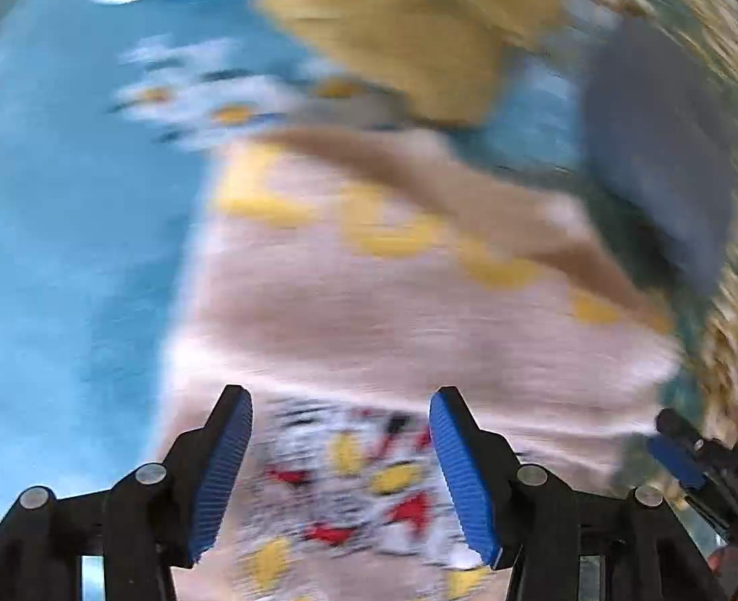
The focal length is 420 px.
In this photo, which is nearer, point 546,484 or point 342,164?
point 546,484

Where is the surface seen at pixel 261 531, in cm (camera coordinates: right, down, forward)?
(-6.5, 14.7, 22.7)

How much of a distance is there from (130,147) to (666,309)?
17.89 inches

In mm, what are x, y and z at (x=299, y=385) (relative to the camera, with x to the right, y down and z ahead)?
(-40, 49, 235)

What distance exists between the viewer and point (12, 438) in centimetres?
20.8

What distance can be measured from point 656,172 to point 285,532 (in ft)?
1.25

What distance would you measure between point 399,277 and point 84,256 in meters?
0.21

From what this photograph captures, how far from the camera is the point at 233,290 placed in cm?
23.3

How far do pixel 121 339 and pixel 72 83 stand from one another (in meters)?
0.20

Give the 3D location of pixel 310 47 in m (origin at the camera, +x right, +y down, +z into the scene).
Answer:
(-0.040, -0.183, 0.259)

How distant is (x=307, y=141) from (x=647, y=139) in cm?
27.9

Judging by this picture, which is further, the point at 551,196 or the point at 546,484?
the point at 551,196

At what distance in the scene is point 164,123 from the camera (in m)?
0.24

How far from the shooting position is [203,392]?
0.23 m

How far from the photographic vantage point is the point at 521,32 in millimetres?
263

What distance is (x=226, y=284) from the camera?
232 millimetres

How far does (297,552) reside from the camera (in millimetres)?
231

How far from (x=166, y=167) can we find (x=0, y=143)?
15.9 cm

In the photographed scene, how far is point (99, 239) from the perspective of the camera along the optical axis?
229 millimetres

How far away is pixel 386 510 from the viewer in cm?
24.5
